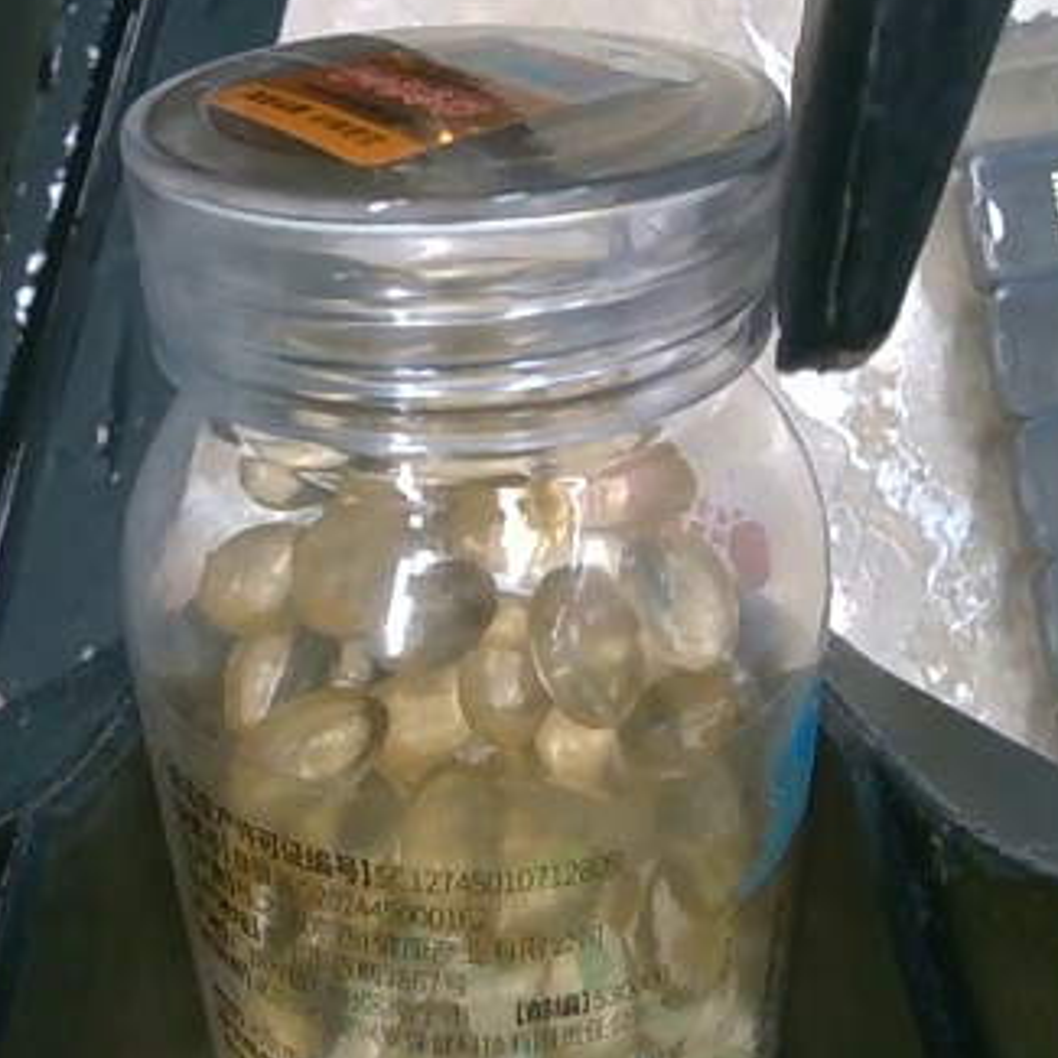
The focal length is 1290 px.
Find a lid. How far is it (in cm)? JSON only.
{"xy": [467, 236], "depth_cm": 6.3}
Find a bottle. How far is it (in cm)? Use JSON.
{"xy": [473, 532], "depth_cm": 7.0}
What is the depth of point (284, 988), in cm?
8.4
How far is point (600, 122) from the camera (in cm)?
7.2
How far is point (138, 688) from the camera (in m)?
0.092
